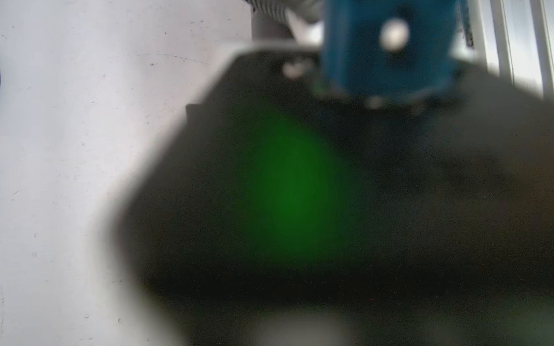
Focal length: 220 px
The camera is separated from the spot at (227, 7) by 19.3 cm.
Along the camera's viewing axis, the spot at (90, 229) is 19.6 cm out.
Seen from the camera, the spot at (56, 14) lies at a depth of 21.5 cm.
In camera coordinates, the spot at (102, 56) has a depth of 20.6 cm.
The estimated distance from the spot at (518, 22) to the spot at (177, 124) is 28.2 cm.
